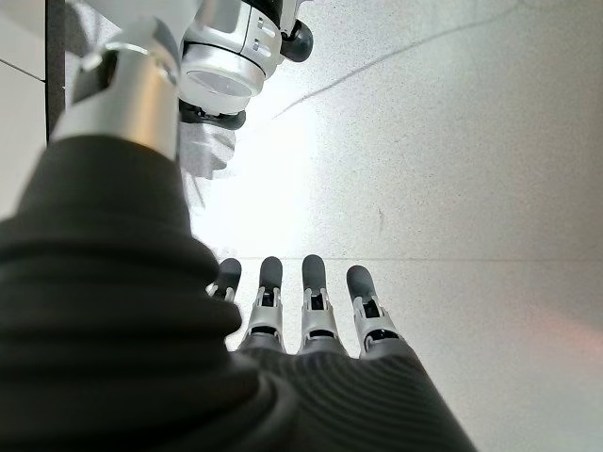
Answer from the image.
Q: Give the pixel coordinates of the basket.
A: I can't find the basket in this picture.
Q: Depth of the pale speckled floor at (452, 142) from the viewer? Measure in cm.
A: The camera is 66.2 centimeters from the pale speckled floor at (452, 142).
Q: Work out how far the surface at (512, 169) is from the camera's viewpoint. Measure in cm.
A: Approximately 70.2 centimeters.
